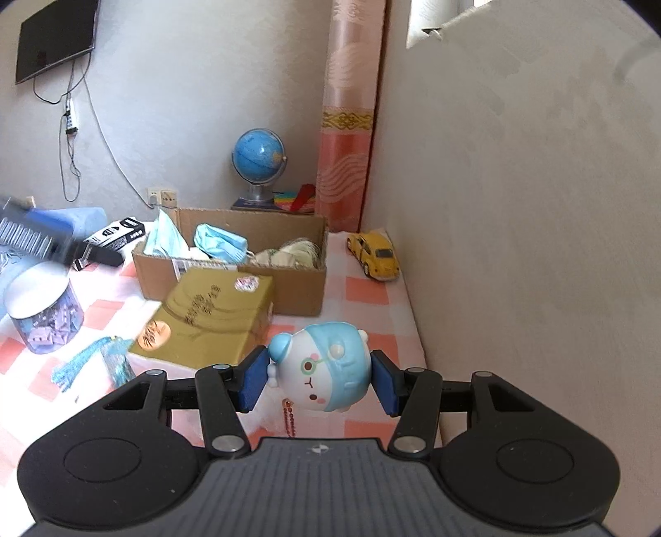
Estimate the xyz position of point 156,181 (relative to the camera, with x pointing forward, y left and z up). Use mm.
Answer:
(1269, 795, 489)

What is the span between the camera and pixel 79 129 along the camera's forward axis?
3.495ft

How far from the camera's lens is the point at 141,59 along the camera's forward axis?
92.5 centimetres

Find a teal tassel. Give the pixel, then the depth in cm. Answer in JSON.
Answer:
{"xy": [120, 363], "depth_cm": 24.1}

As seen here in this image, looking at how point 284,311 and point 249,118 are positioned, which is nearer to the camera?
point 284,311

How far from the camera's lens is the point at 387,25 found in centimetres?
62.5

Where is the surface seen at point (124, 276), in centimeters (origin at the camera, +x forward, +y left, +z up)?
(38.5, 29.1, 1.0)

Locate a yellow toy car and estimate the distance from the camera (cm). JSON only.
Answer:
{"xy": [374, 256], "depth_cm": 42.0}

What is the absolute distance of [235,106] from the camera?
3.597ft

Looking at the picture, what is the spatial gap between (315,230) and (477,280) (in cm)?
25.2

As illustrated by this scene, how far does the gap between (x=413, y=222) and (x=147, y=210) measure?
1.414 metres

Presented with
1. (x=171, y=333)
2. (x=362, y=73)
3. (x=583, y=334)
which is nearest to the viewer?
(x=583, y=334)

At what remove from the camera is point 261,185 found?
3.872 ft

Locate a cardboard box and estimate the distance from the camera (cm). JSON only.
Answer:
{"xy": [298, 289], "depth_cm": 32.4}

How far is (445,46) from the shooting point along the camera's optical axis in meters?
0.269

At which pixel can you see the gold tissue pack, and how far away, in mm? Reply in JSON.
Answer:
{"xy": [207, 322], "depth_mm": 237}

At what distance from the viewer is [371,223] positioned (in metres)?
0.763

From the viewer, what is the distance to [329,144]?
809 millimetres

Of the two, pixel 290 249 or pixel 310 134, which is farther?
pixel 310 134

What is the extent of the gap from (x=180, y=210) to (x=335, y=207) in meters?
0.573

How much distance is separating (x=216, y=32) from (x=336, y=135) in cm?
79.1
